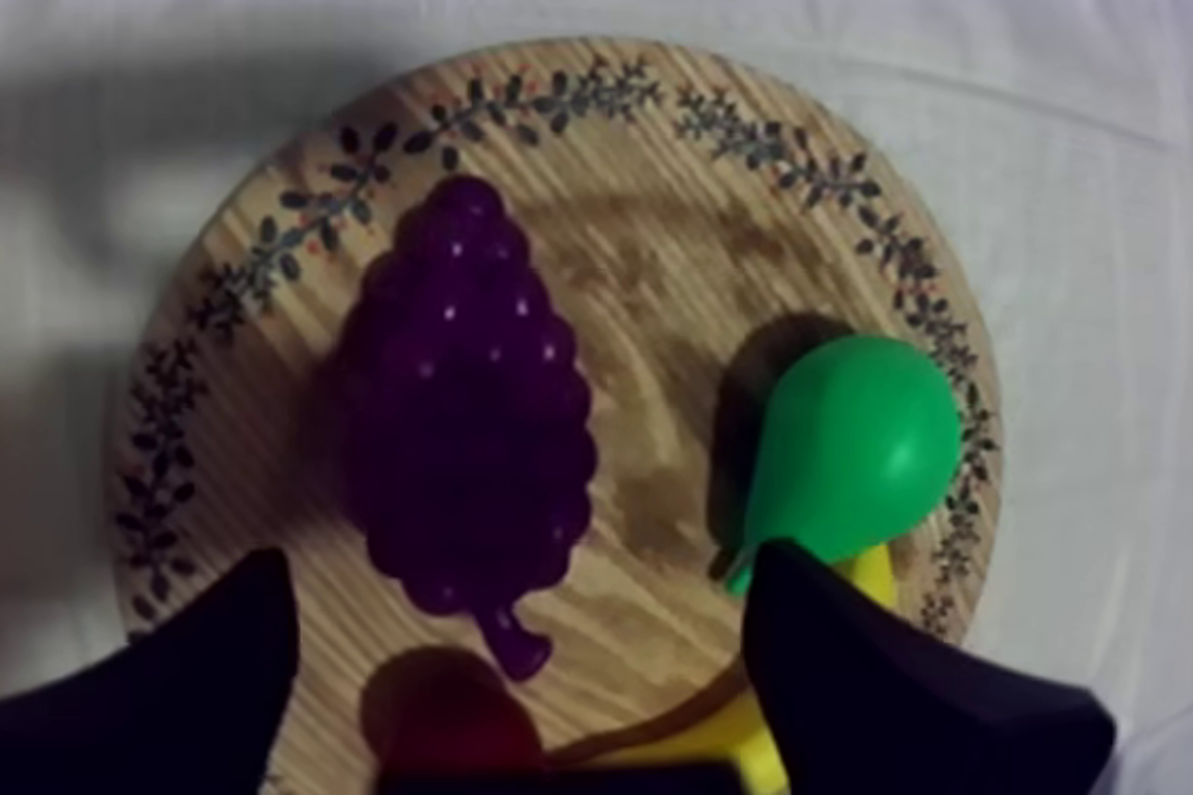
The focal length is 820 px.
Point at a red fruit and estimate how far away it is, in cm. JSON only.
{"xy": [447, 728], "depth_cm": 23.0}
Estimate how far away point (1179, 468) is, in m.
0.340
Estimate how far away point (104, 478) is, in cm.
23.5
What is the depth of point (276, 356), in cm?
23.5
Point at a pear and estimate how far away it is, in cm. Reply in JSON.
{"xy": [859, 445], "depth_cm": 22.3}
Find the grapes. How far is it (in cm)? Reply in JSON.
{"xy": [470, 402], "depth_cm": 20.7}
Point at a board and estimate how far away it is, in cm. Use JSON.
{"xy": [682, 210], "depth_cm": 25.6}
